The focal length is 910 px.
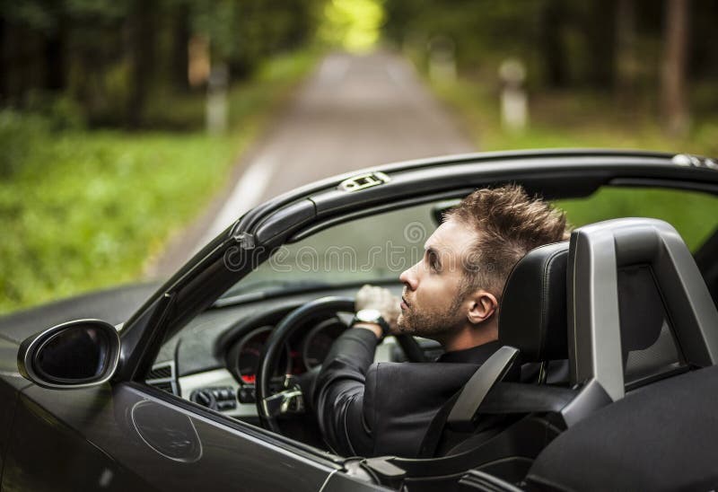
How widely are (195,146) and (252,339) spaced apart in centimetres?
1437

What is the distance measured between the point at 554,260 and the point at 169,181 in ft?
38.2

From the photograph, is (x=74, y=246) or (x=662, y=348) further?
(x=74, y=246)

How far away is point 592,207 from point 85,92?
57.9ft

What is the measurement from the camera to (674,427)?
172 cm

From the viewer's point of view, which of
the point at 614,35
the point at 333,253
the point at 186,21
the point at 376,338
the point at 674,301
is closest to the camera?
the point at 674,301

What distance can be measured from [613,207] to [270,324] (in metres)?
7.27

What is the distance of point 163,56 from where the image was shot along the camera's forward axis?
34406 mm

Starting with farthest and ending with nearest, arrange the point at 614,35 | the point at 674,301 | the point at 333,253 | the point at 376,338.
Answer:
1. the point at 614,35
2. the point at 333,253
3. the point at 376,338
4. the point at 674,301

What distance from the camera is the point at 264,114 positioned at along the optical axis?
23.6 meters

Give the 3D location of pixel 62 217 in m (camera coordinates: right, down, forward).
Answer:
(-3.59, -0.34, 11.07)

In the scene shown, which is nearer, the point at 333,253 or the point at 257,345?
the point at 257,345

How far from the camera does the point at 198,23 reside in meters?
19.2

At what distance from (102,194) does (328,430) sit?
34.0 feet

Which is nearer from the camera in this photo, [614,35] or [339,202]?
[339,202]

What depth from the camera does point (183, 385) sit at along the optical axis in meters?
2.85

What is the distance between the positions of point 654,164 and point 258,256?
4.41 ft

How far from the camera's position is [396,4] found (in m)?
60.9

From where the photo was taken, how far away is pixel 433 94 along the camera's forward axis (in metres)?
29.3

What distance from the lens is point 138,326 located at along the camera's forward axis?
2.48 meters

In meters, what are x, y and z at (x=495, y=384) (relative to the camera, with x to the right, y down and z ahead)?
(0.30, 0.31, 2.03)

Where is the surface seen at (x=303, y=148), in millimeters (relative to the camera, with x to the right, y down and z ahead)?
(-1044, -1841, 17281)

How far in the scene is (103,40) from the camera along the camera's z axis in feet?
65.7
